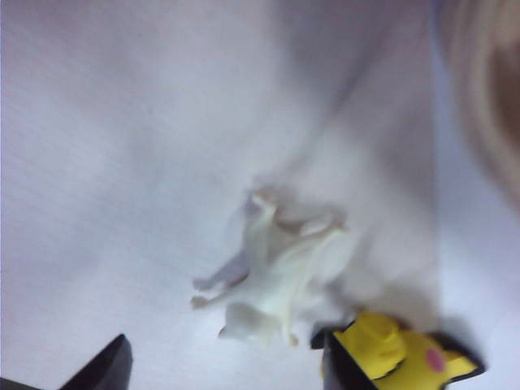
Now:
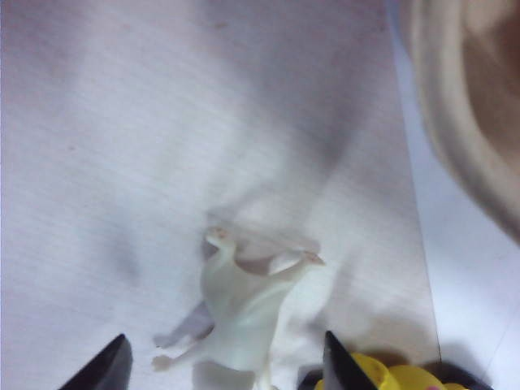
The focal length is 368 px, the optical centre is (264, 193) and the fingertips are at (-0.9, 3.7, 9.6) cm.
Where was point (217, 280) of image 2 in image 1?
[257, 235]
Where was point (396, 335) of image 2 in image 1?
[403, 303]
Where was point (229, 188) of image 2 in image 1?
[275, 157]
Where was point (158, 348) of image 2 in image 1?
[197, 290]
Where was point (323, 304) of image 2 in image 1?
[343, 267]
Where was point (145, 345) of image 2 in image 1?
[185, 286]
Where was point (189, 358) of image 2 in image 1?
[223, 300]
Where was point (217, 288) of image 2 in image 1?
[256, 241]
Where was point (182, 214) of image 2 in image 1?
[232, 175]
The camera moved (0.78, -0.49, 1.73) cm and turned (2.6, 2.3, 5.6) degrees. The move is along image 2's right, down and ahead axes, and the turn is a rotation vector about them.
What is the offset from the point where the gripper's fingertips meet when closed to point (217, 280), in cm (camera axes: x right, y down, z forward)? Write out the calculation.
In image 1: (257, 235)
Lens distortion: small
With the camera's turn undone = (257, 235) rotated by (-2.6, -2.3, -5.6) degrees = (247, 253)
Disparity in x = 247 - 217 = 30 px
Pixels from centre = 247 - 264 = -17 px
Depth = (focal length × move right - pixels from centre × move ahead) / disparity = (368 × 0.78 - (-17) × 1.73) / 30 = (287.04 - (-29.41)) / 30 = 316.45 / 30 = 10.5 cm
Right of the camera = (x - centre x) × depth / focal length = (217 - 264) × 10.5 / 368 = -1.3 cm
Down from the camera = (y - centre y) × depth / focal length = (280 - 193) × 10.5 / 368 = 2.5 cm
Offset = (right, down, depth) - fingertips = (-1.3, 2.5, 10.5) - (-0.9, 3.7, 9.6) = (-0.4, -1.2, 0.9) cm
Is that point where the fingertips would close? maybe
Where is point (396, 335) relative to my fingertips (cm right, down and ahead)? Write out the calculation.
In image 1: (403, 303)
Lens distortion: small
With the camera's turn undone = (403, 303) rotated by (-2.6, -2.3, -5.6) degrees = (399, 306)
Disparity in y = 306 - 335 = -29 px
Pixels from centre = 306 - 193 = 113 px
Depth = (focal length × move down - pixels from centre × move ahead) / disparity = (368 × (-0.49) - 113 × 1.73) / (-29) = (-180.32 - 195.49) / (-29) = -375.81 / (-29) = 13.0 cm
Right of the camera = (x - centre x) × depth / focal length = (396 - 264) × 13.0 / 368 = 4.7 cm
Down from the camera = (y - centre y) × depth / focal length = (335 - 193) × 13.0 / 368 = 5.0 cm
Offset = (right, down, depth) - fingertips = (4.7, 5.0, 13.0) - (-0.9, 3.7, 9.6) = (5.6, 1.3, 3.4) cm
Is that point where the fingertips would close? no
